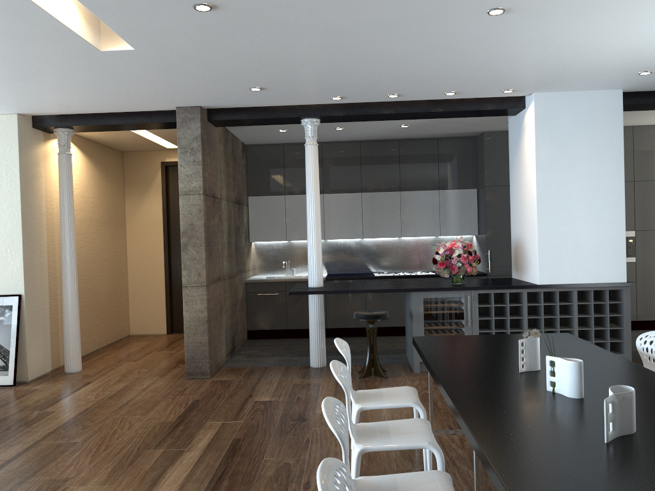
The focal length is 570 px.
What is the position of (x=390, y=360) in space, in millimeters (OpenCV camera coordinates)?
(760, 1393, 6845)

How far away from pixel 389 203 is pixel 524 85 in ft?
11.1

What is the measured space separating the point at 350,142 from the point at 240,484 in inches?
244

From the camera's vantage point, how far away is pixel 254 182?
8889 mm

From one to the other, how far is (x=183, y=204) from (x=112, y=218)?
306 cm

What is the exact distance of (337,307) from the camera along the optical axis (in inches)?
333

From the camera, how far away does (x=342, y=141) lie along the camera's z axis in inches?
349

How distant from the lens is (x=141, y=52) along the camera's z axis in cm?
437

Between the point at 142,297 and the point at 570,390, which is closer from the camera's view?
the point at 570,390

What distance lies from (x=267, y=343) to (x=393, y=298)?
1964mm

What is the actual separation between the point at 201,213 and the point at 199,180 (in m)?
0.36

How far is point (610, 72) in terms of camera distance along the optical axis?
5.36m

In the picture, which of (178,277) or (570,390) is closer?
(570,390)

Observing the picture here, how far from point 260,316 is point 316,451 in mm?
4578

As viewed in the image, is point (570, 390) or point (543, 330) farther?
point (543, 330)

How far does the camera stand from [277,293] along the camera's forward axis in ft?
27.9

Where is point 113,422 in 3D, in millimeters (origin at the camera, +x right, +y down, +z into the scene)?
(-1821, 1510, 4827)

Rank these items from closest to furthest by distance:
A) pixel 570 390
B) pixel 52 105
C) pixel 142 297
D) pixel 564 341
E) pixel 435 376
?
pixel 570 390 → pixel 435 376 → pixel 564 341 → pixel 52 105 → pixel 142 297

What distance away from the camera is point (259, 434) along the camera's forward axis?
14.5 feet

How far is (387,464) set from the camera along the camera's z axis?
378 centimetres

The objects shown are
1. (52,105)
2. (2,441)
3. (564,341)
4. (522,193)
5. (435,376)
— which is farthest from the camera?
(522,193)

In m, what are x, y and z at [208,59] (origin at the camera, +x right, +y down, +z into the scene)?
(-0.97, -1.51, 4.61)

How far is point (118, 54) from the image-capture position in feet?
14.5
